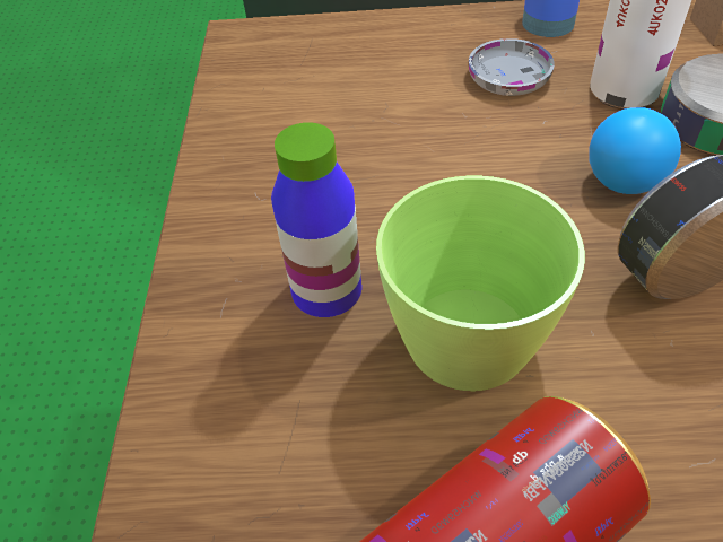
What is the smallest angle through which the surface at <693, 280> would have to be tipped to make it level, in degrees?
90°
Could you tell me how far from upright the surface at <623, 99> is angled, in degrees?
0°
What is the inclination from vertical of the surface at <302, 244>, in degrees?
0°
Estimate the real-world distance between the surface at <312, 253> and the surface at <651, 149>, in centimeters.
22.5 cm
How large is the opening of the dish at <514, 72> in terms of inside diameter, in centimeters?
6.3 cm
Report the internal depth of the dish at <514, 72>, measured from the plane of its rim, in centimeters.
1.2 cm
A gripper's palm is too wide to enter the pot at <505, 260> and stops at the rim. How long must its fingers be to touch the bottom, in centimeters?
7.8 cm
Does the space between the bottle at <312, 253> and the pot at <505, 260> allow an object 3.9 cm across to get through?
No
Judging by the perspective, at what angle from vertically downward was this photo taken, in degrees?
40°
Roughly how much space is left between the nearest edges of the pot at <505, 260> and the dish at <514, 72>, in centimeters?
18.5 cm
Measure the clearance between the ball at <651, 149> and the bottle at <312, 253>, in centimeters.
17.1 cm
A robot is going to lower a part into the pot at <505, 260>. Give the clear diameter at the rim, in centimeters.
9.6 cm
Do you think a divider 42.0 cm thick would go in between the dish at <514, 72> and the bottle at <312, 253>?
No
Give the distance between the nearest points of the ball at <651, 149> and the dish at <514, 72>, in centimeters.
8.2 cm
